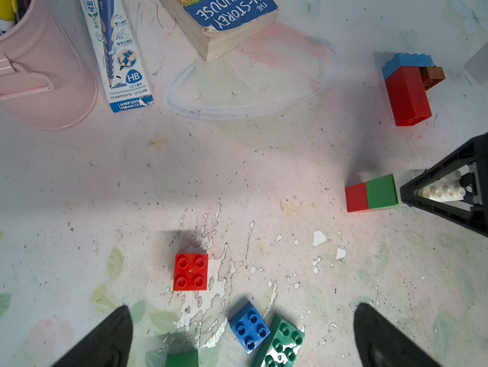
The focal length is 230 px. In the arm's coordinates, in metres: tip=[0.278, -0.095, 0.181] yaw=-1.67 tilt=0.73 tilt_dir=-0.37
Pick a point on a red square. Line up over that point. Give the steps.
Red square: pixel (190, 272)
Where the gripper would land: (207, 262)
Gap right in the picture ≈ -0.020 m
Gap up in the picture ≈ -0.005 m
Picture right, in the arm's axes = (cos(yaw), sin(yaw)) = (cos(-1.67), sin(-1.67)) = (-0.099, -0.995)
Picture up, in the arm's axes = (-sin(yaw), cos(yaw)) = (0.995, -0.099)
Move = gap right × picture right + gap up × picture up = -0.020 × (-0.099, -0.995) + (-0.005) × (0.995, -0.099) = (-0.003, 0.020) m
New position = tip + move = (0.278, -0.095) + (-0.003, 0.020) = (0.275, -0.075) m
Distance to move = √((-0.003)² + 0.020²) = 0.02022 m
Lined up before the move (within 0.02 m)? 0.02022 ≥ 0.02, so no
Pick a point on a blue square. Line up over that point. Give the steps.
Blue square: pixel (250, 328)
Where the gripper would land: (207, 262)
Gap right in the picture ≈ 0.045 m
Gap up in the picture ≈ -0.061 m
Picture right, in the arm's axes = (cos(yaw), sin(yaw)) = (cos(-1.67), sin(-1.67)) = (-0.099, -0.995)
Picture up, in the arm's axes = (-sin(yaw), cos(yaw)) = (0.995, -0.099)
Move = gap right × picture right + gap up × picture up = 0.045 × (-0.099, -0.995) + (-0.061) × (0.995, -0.099) = (-0.065, -0.039) m
New position = tip + move = (0.278, -0.095) + (-0.065, -0.039) = (0.213, -0.134) m
Distance to move = √((-0.065)² + (-0.039)²) = 0.076 m
Lined up before the move (within 0.02 m)? 0.076 ≥ 0.02, so no
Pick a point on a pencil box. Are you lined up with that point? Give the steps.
Pencil box: pixel (113, 39)
Where the gripper would land: (207, 262)
Gap right in the picture ≈ -0.123 m
Gap up in the picture ≈ 0.242 m
Picture right, in the arm's axes = (cos(yaw), sin(yaw)) = (cos(-1.67), sin(-1.67)) = (-0.099, -0.995)
Picture up, in the arm's axes = (-sin(yaw), cos(yaw)) = (0.995, -0.099)
Move = gap right × picture right + gap up × picture up = -0.123 × (-0.099, -0.995) + 0.242 × (0.995, -0.099) = (0.253, 0.098) m
New position = tip + move = (0.278, -0.095) + (0.253, 0.098) = (0.531, 0.003) m
Distance to move = √(0.253² + 0.098²) = 0.271 m
Lined up (within 0.02 m)? 0.271 ≥ 0.02, so no
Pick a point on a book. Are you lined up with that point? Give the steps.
Book: pixel (217, 3)
Where the gripper would land: (207, 262)
Gap right in the picture ≈ -0.001 m
Gap up in the picture ≈ 0.300 m
Picture right, in the arm's axes = (cos(yaw), sin(yaw)) = (cos(-1.67), sin(-1.67)) = (-0.099, -0.995)
Picture up, in the arm's axes = (-sin(yaw), cos(yaw)) = (0.995, -0.099)
Move = gap right × picture right + gap up × picture up = -0.001 × (-0.099, -0.995) + 0.300 × (0.995, -0.099) = (0.299, -0.029) m
New position = tip + move = (0.278, -0.095) + (0.299, -0.029) = (0.577, -0.124) m
Distance to move = √(0.299² + (-0.029)²) = 0.300 m
Lined up (within 0.02 m)? 0.300 ≥ 0.02, so no
